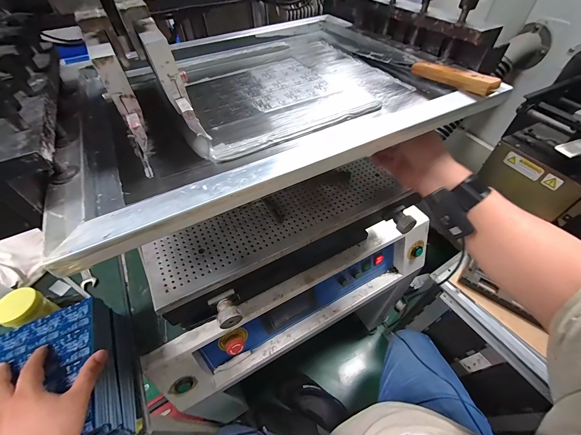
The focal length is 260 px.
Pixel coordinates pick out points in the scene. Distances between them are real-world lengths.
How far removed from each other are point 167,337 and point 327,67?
56.4 cm

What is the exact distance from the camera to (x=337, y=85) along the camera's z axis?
38.9cm

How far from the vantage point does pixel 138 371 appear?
462 mm

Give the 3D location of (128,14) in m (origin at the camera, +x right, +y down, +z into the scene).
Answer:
(-0.137, -0.171, 0.221)

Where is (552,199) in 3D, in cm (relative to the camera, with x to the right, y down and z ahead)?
(71.8, -4.9, 71.8)

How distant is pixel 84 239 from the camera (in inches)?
7.73

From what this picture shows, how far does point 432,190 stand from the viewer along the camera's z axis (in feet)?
1.26

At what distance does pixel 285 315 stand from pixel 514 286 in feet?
1.43

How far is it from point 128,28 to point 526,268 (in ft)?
1.65

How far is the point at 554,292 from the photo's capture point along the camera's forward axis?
12.32 inches

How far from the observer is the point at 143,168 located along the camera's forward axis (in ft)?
0.91

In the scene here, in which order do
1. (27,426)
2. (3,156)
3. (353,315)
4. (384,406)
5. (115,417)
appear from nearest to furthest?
(3,156), (27,426), (115,417), (384,406), (353,315)

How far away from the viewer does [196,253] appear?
1.294ft

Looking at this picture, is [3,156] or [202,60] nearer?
[3,156]

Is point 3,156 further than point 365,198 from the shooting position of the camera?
No

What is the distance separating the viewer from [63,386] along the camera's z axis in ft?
1.16

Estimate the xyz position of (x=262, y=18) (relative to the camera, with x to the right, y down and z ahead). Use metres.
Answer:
(-0.066, -0.467, 0.614)

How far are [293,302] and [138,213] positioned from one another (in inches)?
18.93

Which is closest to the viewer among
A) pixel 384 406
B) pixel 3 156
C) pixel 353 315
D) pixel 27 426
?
pixel 3 156

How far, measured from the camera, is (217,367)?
59.2 centimetres

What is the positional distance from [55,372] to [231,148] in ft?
1.31

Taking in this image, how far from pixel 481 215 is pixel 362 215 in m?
0.16

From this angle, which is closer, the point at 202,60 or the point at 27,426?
the point at 27,426
